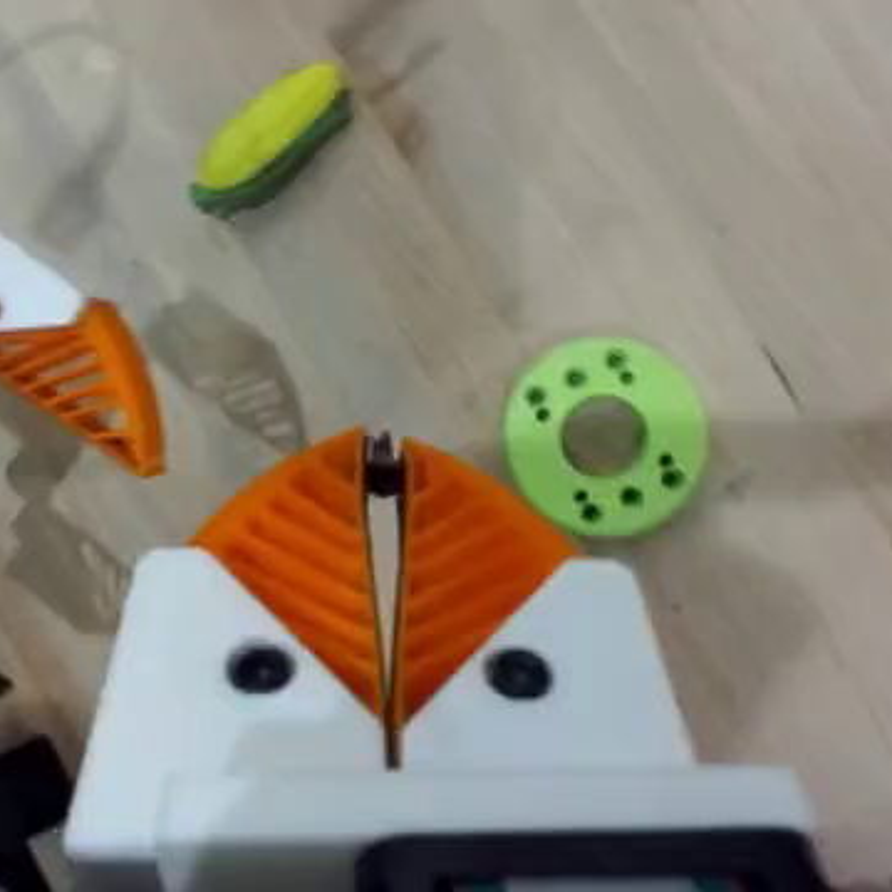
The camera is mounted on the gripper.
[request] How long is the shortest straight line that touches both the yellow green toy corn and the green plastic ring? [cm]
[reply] 14.5 cm
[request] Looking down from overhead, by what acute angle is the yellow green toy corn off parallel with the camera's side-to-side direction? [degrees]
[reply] 44°
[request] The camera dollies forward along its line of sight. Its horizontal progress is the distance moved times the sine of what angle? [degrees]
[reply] 7°
